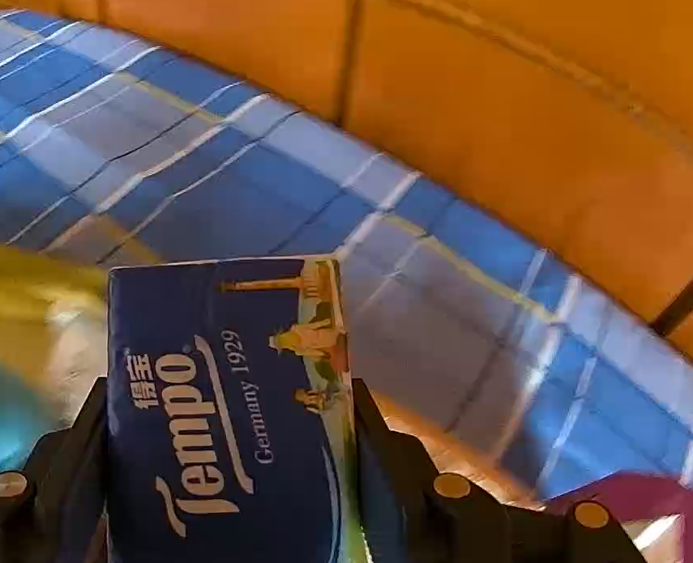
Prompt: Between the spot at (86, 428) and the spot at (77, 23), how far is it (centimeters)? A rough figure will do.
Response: Roughly 68 cm

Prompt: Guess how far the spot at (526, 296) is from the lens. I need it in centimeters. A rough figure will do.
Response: Roughly 38 cm

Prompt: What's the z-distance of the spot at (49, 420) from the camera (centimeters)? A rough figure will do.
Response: Roughly 20 cm

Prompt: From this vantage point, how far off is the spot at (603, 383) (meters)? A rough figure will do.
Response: Roughly 0.34 m

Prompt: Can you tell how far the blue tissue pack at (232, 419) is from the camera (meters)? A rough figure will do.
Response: Roughly 0.09 m

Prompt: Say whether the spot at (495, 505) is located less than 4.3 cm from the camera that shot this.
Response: No

